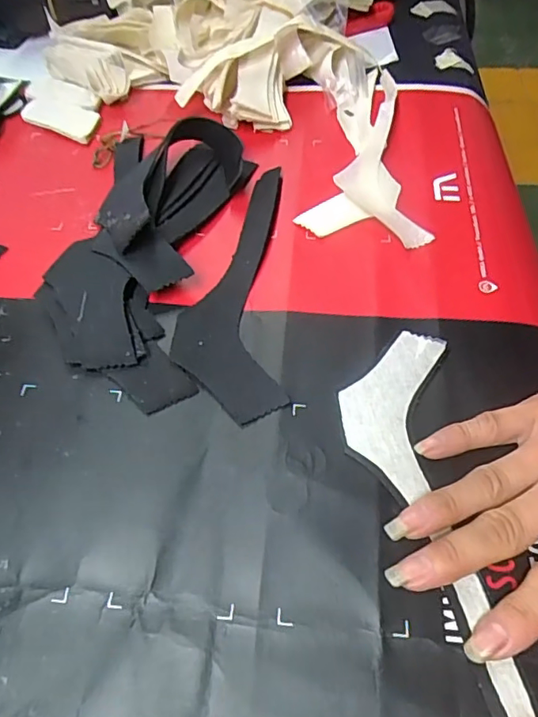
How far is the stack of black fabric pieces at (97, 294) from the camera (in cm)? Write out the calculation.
Edges: (73, 243), (130, 367)
Actual span ~ 7.7 cm
Apparent span = sqrt((130 - 73)**2 + (367 - 243)**2) = 136 px
Focal length ~ 530 px
Depth = focal length * actual span / apparent span = 530 * 7.7 / 136 = 30.0 cm
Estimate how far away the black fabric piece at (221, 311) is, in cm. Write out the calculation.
Edges: (262, 176), (270, 414)
Actual span ~ 14.1 cm
Apparent span = sqrt((270 - 262)**2 + (414 - 176)**2) = 238 px
Depth = focal length * actual span / apparent span = 530 * 14.1 / 238 = 31.4 cm
